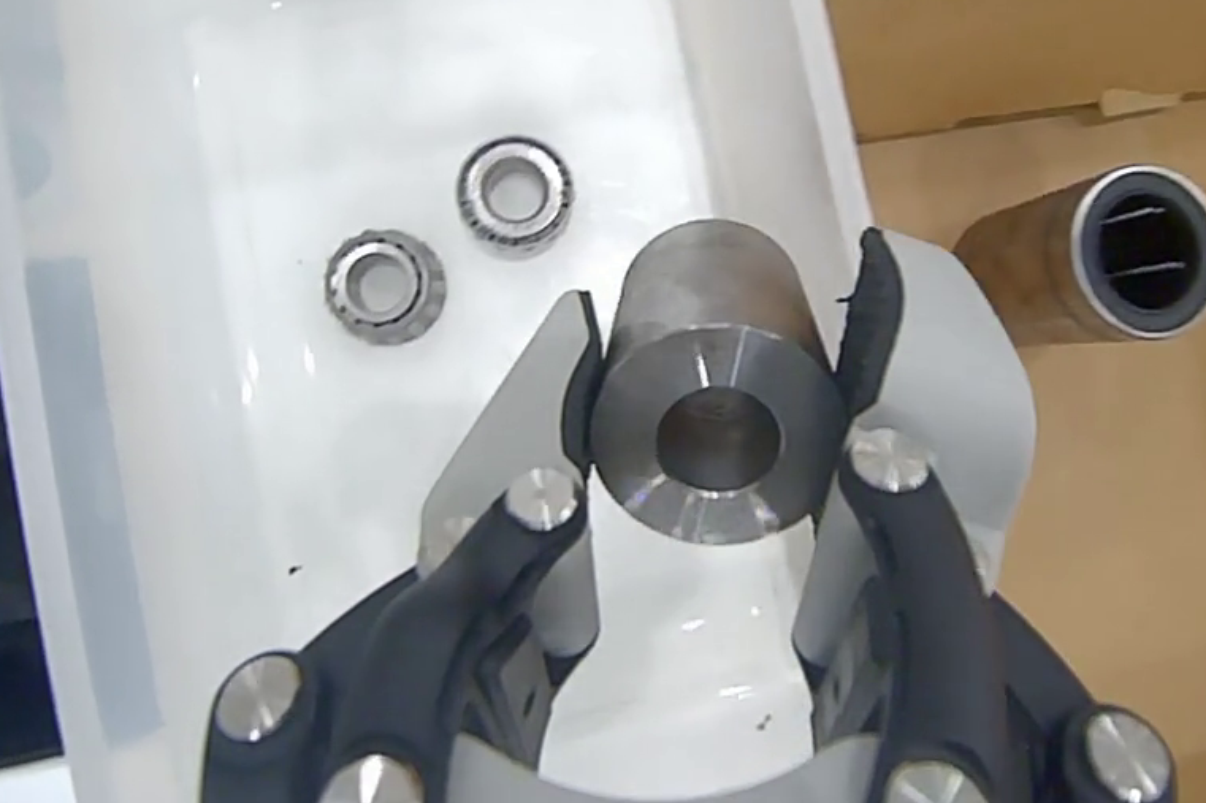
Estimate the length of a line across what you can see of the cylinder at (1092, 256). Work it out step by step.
Real size ~ 4.7 cm
Edges: (1068, 185), (1121, 339)
Apparent size = sqrt((1121 - 1068)**2 + (339 - 185)**2) = 163 px
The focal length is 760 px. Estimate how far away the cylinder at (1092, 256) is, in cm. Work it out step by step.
Distance = focal length * real size / apparent size = 760 * 4.7 / 163 = 21.9 cm
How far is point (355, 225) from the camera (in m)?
0.26
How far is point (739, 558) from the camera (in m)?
0.26
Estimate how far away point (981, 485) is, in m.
0.09
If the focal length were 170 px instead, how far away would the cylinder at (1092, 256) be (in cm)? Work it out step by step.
Distance = focal length * real size / apparent size = 170 * 4.7 / 163 = 4.9 cm
